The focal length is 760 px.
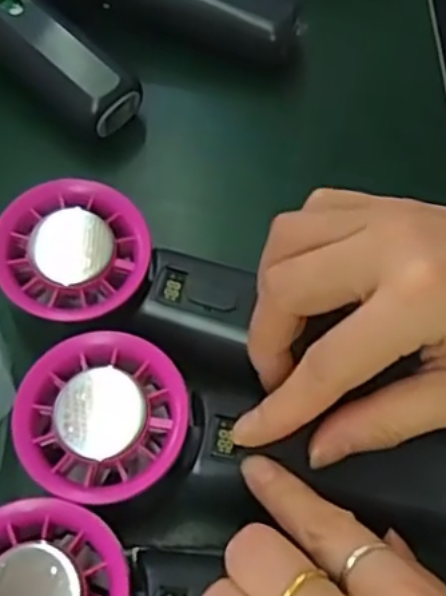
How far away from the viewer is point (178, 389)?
0.870ft

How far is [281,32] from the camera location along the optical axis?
0.36 m

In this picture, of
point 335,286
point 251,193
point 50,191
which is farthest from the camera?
point 251,193

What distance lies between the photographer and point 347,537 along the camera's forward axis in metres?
0.22

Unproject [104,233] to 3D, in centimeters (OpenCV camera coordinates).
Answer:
(-4.4, -2.4, 28.4)

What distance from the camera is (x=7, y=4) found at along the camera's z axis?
0.35 meters

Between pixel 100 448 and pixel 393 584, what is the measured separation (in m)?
0.10

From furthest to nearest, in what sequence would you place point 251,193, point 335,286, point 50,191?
point 251,193, point 50,191, point 335,286

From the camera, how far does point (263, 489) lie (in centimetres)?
25.2

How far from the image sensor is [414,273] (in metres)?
0.23

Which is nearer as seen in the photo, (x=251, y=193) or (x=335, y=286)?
(x=335, y=286)

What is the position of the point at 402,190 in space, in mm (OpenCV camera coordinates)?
(88, -53, 368)

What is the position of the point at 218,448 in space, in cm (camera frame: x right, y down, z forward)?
(-0.2, 5.1, 26.4)

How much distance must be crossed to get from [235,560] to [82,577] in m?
0.06

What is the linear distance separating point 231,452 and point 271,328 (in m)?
0.04

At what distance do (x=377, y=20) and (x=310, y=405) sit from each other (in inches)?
9.54

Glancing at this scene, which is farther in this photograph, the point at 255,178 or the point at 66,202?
the point at 255,178

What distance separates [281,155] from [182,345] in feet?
0.40

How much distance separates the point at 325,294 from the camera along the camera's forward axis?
9.79 inches

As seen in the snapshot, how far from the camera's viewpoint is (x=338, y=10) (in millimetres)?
398

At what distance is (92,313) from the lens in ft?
0.90

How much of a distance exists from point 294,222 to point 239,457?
0.269ft

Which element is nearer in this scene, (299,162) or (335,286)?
(335,286)
